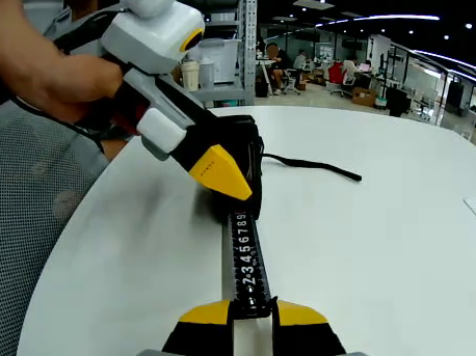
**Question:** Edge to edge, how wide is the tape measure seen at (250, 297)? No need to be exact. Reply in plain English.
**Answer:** It measures about 22 mm.

